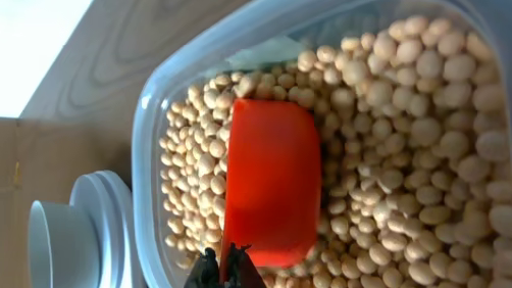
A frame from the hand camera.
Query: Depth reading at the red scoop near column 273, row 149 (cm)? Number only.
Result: 11.0
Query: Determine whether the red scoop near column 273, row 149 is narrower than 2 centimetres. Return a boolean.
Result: False
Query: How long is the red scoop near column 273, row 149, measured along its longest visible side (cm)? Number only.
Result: 5.7
